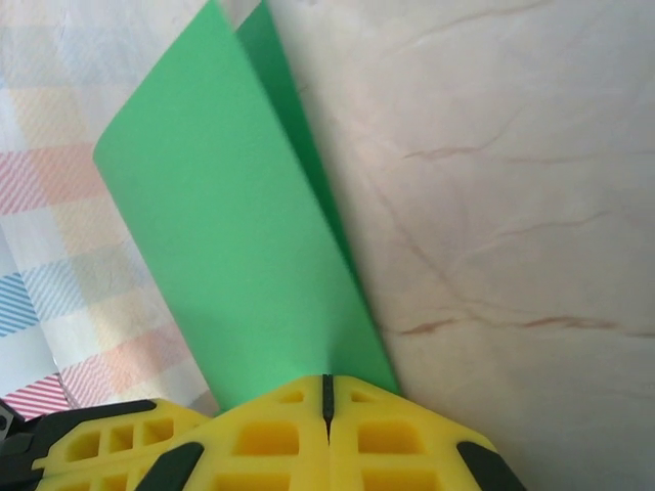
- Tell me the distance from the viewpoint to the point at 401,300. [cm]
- I'd say 7.5 centimeters.
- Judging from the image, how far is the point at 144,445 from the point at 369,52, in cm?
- Roughly 14.5 centimeters in a straight line.
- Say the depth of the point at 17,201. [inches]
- 14.7 inches.
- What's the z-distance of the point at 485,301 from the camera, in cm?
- 6.3 centimeters or so.
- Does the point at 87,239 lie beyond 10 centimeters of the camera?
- yes
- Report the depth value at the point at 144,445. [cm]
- About 14.0 centimeters.
